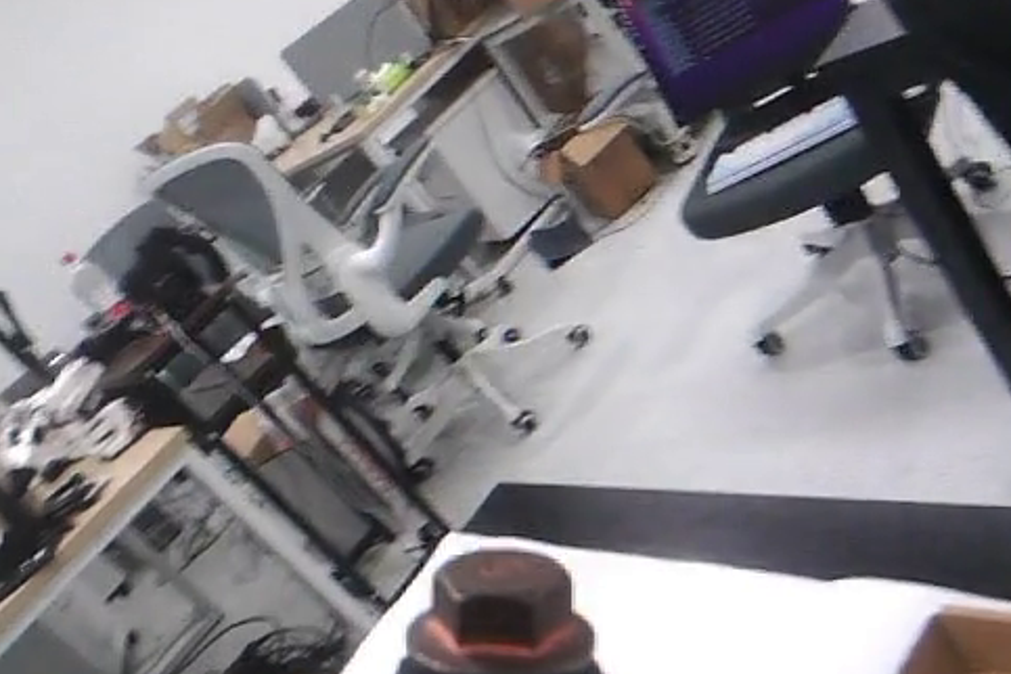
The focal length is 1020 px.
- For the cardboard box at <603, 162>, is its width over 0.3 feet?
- yes
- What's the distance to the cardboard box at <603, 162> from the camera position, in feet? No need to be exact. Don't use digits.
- eleven feet
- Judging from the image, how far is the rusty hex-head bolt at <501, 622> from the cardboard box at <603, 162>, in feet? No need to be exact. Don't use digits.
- eleven feet
